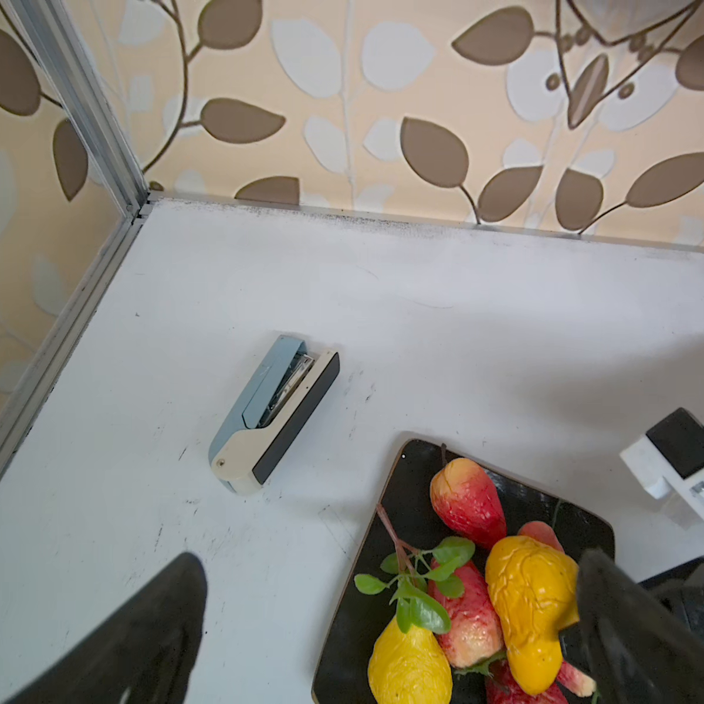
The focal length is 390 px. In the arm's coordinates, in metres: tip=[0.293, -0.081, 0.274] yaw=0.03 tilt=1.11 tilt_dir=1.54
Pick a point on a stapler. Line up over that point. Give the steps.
Stapler: pixel (273, 414)
Going straight down, the gripper lands at: (351, 636)
Gap right in the picture ≈ -0.080 m
Gap up in the picture ≈ 0.158 m
Picture right, in the arm's axes = (cos(yaw), sin(yaw)) = (cos(0.03), sin(0.03)) = (1.000, 0.030)
Picture up, in the arm's axes = (-sin(yaw), cos(yaw)) = (-0.030, 1.000)
Move = gap right * picture right + gap up * picture up = -0.080 * (1.000, 0.030) + 0.158 * (-0.030, 1.000) = (-0.085, 0.156) m
Goal = tip + move = (0.293, -0.081) + (-0.085, 0.156) = (0.208, 0.075) m
Length of the move = sqrt((-0.085)^2 + 0.156^2) = 0.178 m
Lined up already (within 0.02 m)? 0.178 >= 0.02, so no
